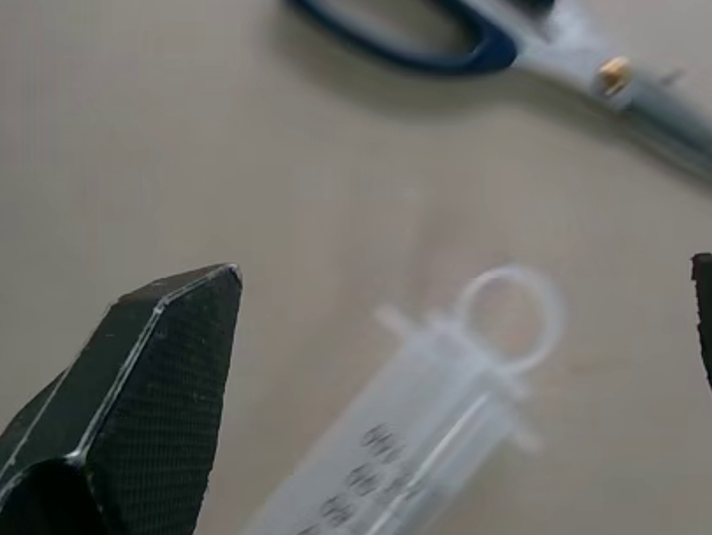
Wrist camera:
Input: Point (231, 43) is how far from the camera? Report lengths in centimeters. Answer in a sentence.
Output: The estimated depth of point (231, 43) from the camera is 19.6 centimeters.
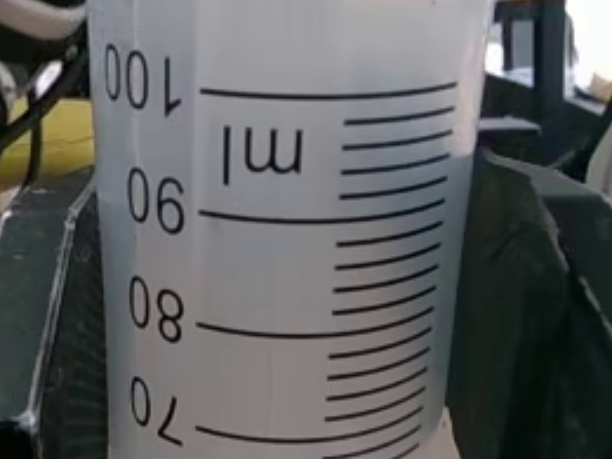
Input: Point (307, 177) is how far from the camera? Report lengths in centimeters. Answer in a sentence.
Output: The estimated depth of point (307, 177) from the camera is 7.7 centimeters.
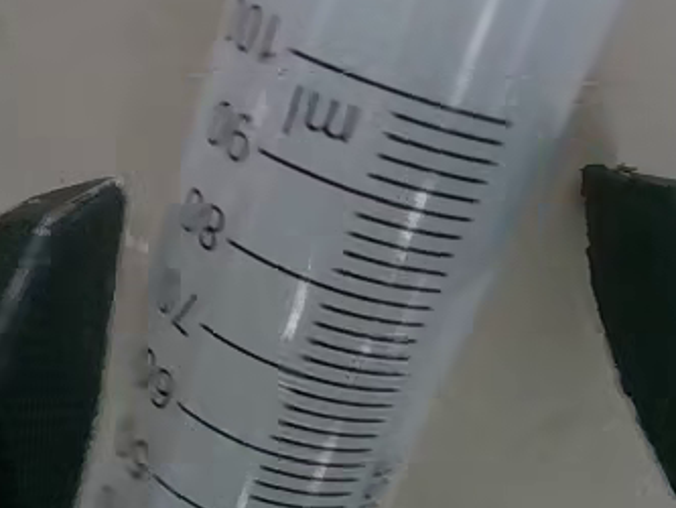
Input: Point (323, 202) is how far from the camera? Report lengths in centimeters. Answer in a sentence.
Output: The estimated depth of point (323, 202) from the camera is 7.9 centimeters.
